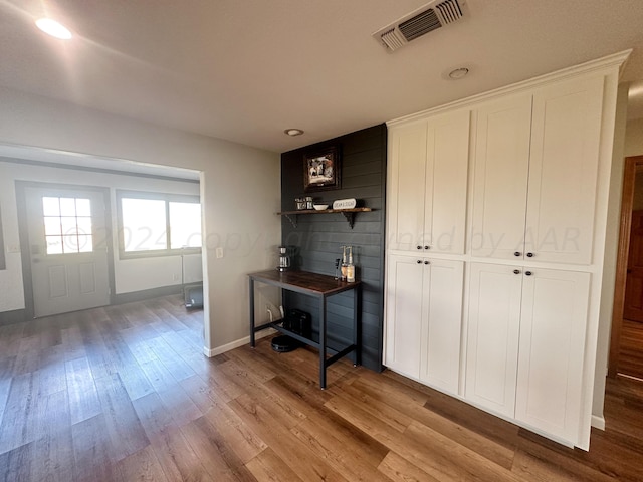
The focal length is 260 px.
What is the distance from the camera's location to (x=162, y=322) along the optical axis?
3855 mm

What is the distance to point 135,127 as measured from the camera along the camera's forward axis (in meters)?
2.29

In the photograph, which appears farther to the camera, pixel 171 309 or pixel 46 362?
pixel 171 309

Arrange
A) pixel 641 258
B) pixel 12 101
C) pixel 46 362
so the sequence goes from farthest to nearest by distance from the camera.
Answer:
1. pixel 641 258
2. pixel 46 362
3. pixel 12 101

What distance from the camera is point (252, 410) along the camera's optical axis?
204 cm

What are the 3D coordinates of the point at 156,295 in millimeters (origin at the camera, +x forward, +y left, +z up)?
(5059, 3265, -1082)

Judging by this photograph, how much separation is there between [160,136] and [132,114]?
0.28m

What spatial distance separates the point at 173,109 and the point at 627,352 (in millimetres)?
5292

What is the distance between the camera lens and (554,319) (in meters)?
1.68

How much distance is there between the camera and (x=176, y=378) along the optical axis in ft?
8.11

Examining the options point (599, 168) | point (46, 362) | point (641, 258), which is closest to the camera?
point (599, 168)

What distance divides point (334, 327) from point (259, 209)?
5.58 ft

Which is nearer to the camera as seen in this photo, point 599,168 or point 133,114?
point 599,168

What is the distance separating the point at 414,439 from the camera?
5.78 feet

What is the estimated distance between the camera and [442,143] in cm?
209

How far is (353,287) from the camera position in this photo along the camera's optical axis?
99.7 inches

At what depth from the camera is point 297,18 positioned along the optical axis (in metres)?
1.16

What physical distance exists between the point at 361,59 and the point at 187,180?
490 centimetres

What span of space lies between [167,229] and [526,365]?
5.78 m

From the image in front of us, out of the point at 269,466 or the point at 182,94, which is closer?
the point at 269,466

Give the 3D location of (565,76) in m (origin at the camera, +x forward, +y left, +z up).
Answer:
(1.57, -1.49, 1.01)

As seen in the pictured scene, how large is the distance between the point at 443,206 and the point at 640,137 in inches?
84.5

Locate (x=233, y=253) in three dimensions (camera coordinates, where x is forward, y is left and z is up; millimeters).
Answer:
(3014, 1035, -148)
